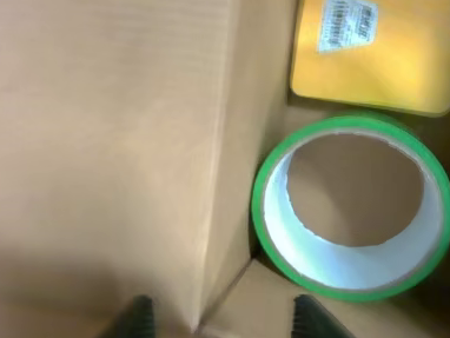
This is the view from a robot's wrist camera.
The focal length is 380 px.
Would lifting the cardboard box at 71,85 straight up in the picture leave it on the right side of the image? no
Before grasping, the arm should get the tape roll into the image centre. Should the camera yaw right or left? right
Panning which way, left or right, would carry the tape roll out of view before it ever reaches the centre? left
